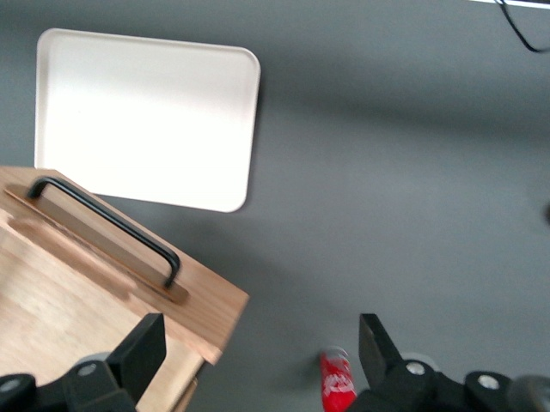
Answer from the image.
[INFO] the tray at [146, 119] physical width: 273 mm
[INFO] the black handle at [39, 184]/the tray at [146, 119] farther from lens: the tray
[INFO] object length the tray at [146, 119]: 383 mm
